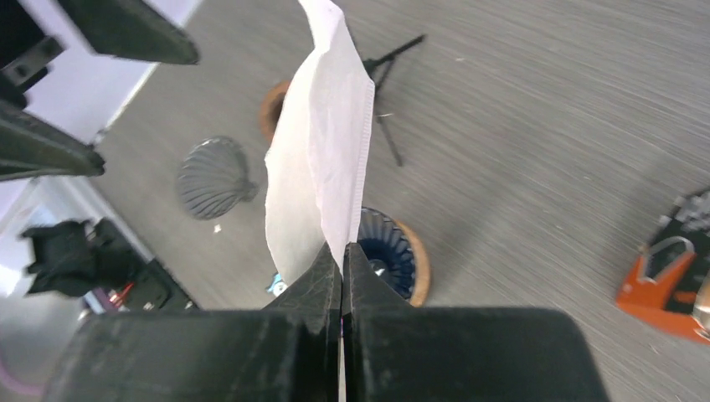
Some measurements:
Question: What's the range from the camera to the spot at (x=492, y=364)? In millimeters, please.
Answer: 31

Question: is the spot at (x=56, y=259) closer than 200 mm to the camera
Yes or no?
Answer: No.

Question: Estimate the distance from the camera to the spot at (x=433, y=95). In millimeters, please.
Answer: 480

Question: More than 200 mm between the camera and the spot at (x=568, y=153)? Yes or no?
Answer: Yes.

